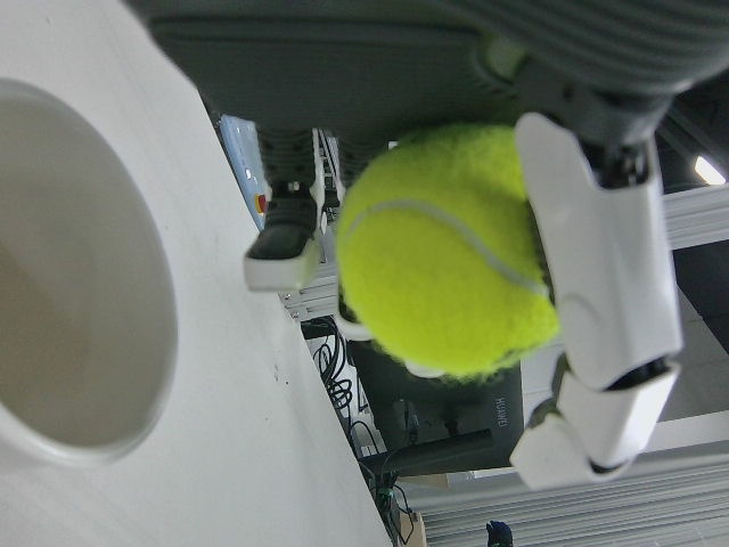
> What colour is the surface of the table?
The surface of the table is white.
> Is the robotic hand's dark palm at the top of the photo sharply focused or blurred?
Blurred.
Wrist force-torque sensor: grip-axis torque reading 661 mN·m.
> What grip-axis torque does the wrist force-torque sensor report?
The sensor reports a grip-axis torque of 661 mN·m.
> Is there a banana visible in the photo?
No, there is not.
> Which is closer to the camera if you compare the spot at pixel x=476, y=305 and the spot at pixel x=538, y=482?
The spot at pixel x=476, y=305 is nearer.
